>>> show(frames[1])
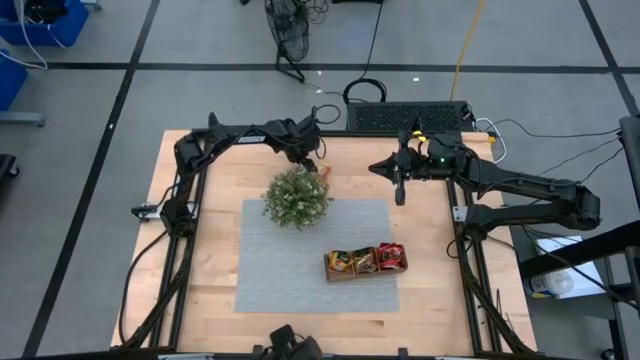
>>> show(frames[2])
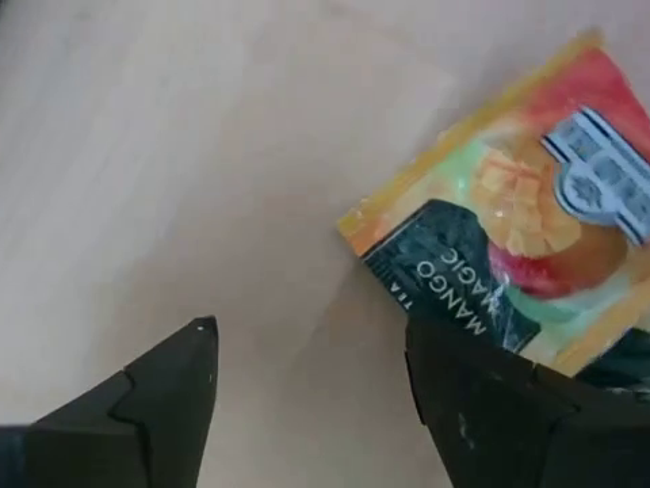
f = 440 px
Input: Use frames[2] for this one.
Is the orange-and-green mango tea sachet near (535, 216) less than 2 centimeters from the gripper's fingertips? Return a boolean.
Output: false
